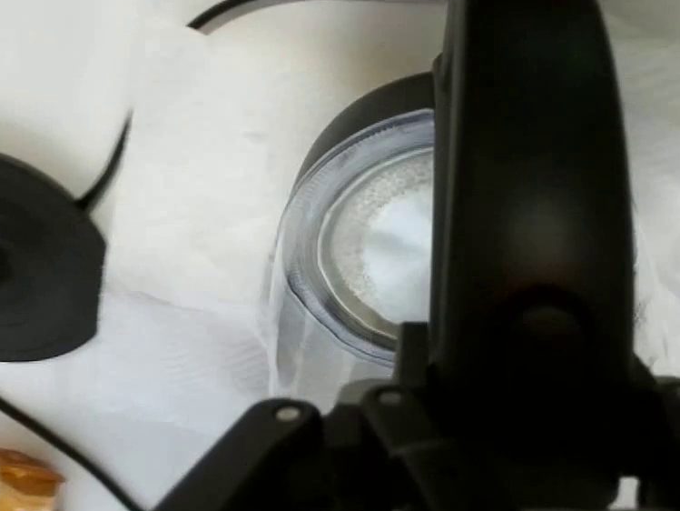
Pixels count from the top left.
<question>Tell me if the handle located at (531,183) is farther away than pixel (167,305).</question>
<answer>Nope.</answer>
<question>How far is pixel (167,305) away from the handle located at (531,183)?</question>
<answer>30.8 centimeters.</answer>
<question>How far does the camera sit from pixel (163,2)?</question>
<answer>31.8 centimeters.</answer>
<question>Find the depth of pixel (234,416).</question>
<answer>45.3 centimeters.</answer>
<question>Between pixel (292,258) and pixel (546,311), which is nearer the lens?</question>
<answer>Pixel (546,311).</answer>
<question>How far do you reckon pixel (47,217) is from pixel (396,268)?</question>
<answer>24.4 centimeters.</answer>
<question>Estimate the distance between the camera and pixel (396,268).</question>
<answer>20.5 centimeters.</answer>
